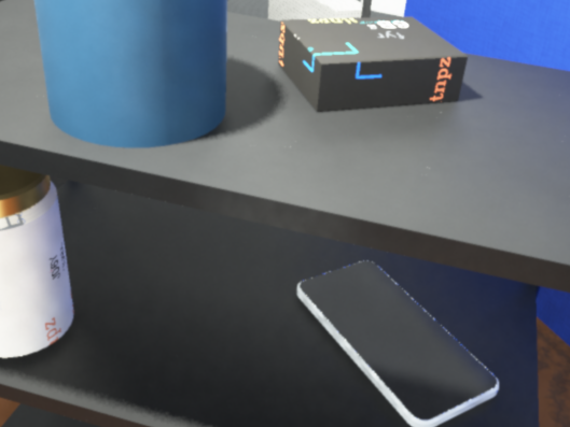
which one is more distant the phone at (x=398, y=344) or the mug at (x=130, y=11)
the phone
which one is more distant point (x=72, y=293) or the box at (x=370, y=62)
point (x=72, y=293)
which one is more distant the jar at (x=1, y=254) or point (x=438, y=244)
the jar at (x=1, y=254)
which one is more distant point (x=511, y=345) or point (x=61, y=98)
point (x=511, y=345)
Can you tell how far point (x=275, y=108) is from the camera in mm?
about 375 mm
